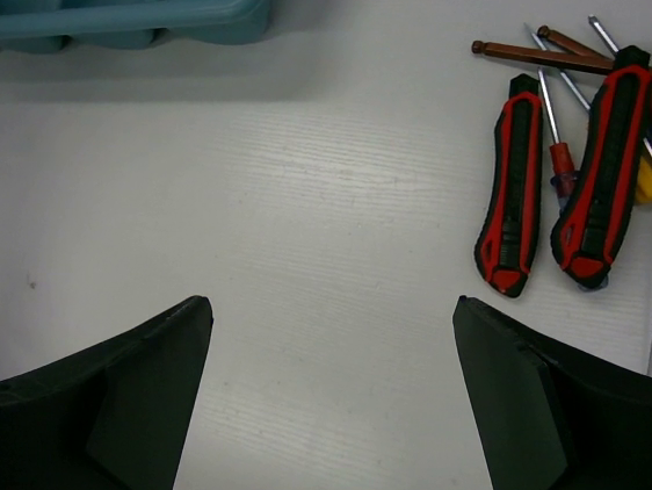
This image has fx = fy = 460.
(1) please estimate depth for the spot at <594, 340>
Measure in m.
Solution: 0.300 m.
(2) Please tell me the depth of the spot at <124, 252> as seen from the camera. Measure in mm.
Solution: 437 mm.
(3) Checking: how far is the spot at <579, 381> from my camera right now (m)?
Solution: 0.077 m.
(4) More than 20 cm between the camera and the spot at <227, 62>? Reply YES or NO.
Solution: YES.
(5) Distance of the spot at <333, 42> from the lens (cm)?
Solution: 39.7 cm.
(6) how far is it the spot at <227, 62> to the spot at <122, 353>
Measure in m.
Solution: 0.390 m.
